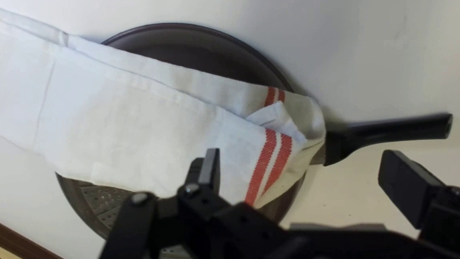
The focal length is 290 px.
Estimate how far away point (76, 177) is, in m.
0.317
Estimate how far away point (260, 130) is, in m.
0.293
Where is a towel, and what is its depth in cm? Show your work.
Location: (139, 130)
Endpoints: (123, 189), (160, 61)
Span in the image = √((160 − 123)² + (189 − 61)²) = 133 px
True span ≈ 14.4 cm
Depth = focal length × true span / span in the image = 290 × 14.4 / 133 = 31.4 cm
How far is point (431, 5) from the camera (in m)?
0.332
